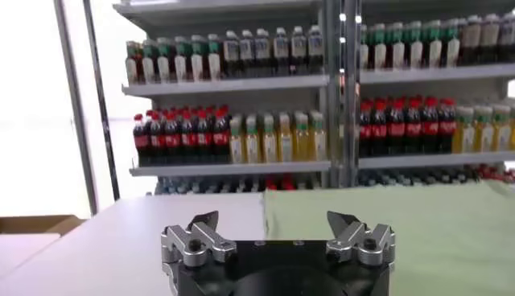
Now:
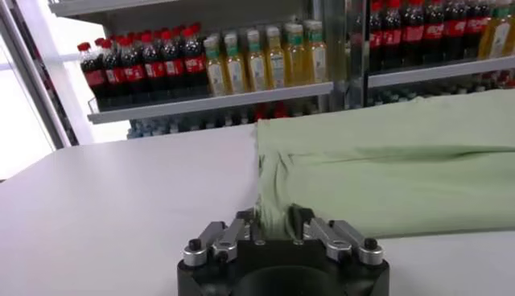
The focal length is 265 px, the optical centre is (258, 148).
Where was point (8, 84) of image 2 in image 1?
[64, 136]
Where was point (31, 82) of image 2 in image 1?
[83, 136]
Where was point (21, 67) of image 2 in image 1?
[78, 124]
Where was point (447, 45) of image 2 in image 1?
[425, 140]
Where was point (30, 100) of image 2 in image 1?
[77, 150]
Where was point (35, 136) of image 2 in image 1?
[71, 180]
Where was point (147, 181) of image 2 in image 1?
[189, 221]
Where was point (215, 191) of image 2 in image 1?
[232, 231]
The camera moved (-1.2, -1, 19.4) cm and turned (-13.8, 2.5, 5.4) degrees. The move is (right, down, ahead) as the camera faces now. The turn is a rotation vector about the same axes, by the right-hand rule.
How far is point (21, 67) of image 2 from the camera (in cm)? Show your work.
Match in image 1: (78, 124)
Lens distortion: small
Corrected for the turn = (78, 124) rotated by (13.8, -2.5, -5.4) degrees = (47, 75)
Parallax in x = 47 - 21 = 26 px
Pixels from centre = 47 - 258 = -211 px
Depth = (focal length * move right - pixels from centre * move ahead) / parallax = (265 * (-1.2) - (-211) * 19.4) / 26 = (-318 - (-4093.4)) / 26 = 3775.4 / 26 = 145.2 cm
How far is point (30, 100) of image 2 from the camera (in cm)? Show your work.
Match in image 1: (77, 150)
Lens distortion: small
Corrected for the turn = (77, 150) rotated by (13.8, -2.5, -5.4) degrees = (54, 103)
Parallax in x = 54 - 30 = 24 px
Pixels from centre = 54 - 258 = -204 px
Depth = (focal length * move right - pixels from centre * move ahead) / parallax = (265 * (-1.2) - (-204) * 19.4) / 24 = (-318 - (-3957.6)) / 24 = 3639.6 / 24 = 151.7 cm
